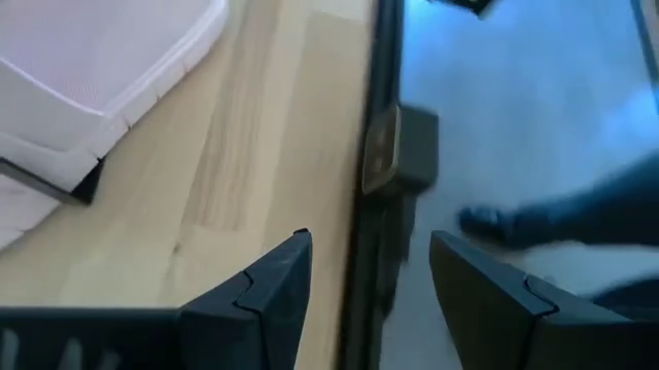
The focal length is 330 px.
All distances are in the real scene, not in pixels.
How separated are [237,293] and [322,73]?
19.5 cm

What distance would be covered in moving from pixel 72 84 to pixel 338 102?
0.522 ft

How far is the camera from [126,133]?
0.624 feet

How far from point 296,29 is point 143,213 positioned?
159mm

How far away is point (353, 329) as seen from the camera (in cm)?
18.2

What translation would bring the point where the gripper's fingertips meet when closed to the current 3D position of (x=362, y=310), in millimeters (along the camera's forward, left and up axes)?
(77, -7, -50)

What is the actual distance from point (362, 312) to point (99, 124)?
6.67 inches

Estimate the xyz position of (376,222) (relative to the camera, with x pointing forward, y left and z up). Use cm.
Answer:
(20.6, -2.7, -2.1)

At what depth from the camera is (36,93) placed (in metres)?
0.138

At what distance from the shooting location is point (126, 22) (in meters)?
0.211

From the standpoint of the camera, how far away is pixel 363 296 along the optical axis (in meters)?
0.190

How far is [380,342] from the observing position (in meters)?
0.185

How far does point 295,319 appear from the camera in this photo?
0.085m

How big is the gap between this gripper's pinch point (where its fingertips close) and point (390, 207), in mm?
105

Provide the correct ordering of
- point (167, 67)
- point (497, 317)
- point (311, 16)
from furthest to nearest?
point (311, 16)
point (167, 67)
point (497, 317)

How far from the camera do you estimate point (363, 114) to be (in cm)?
22.8

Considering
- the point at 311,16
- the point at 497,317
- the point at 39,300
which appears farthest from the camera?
the point at 311,16

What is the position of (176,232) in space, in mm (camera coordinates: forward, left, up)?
(180, 85, -24)

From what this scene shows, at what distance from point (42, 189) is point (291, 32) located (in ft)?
0.574

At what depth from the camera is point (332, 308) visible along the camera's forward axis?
186mm

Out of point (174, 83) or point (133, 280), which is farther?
point (174, 83)

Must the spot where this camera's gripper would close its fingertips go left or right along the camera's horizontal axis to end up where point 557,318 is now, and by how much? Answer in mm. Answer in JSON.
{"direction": "right", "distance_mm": 28}

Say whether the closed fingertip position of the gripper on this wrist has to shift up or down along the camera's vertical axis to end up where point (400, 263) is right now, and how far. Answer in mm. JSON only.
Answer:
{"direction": "down", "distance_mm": 26}

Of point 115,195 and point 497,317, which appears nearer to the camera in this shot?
point 497,317

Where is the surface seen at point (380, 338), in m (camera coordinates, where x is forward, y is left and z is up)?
(0.185, -0.027, -0.084)

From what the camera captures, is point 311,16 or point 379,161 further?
point 311,16

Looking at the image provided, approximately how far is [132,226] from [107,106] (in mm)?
65
